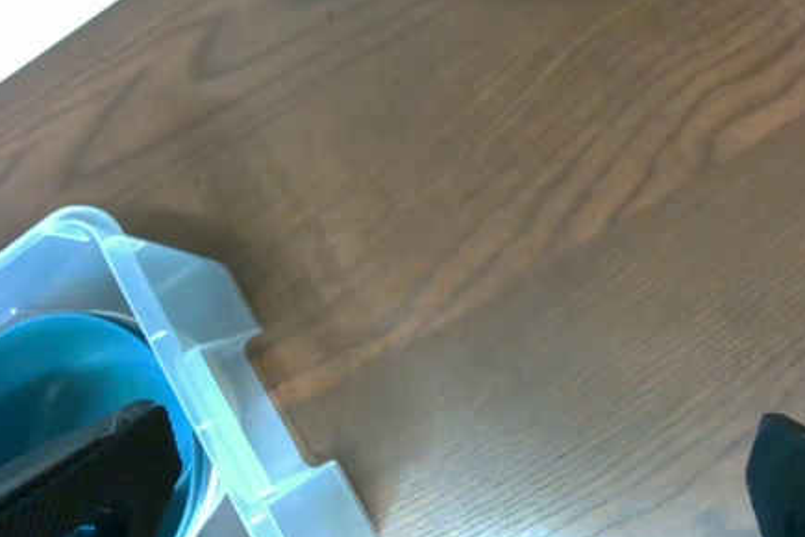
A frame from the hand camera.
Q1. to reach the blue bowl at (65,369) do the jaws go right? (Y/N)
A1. N

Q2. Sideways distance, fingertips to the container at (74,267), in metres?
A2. The arm's lateral step to align the jaws with the container at (74,267) is 0.221 metres to the left.

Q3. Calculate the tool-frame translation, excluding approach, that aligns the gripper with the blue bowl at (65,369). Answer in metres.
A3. To line the gripper up with the blue bowl at (65,369) in its own frame, it should move 0.253 metres to the left and 0.167 metres down.

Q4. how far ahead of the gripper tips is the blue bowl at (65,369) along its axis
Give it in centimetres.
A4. Depth-wise, along the approach, the blue bowl at (65,369) lies in front of the fingers by 24.3 centimetres.

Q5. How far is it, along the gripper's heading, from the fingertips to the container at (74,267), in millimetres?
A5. The forward offset of the container at (74,267) from the gripper's fingertips along the gripper's axis is 233 millimetres.

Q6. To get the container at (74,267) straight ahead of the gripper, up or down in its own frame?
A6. For pointing at the container at (74,267), the required vertical shift in the end effector's frame is down.

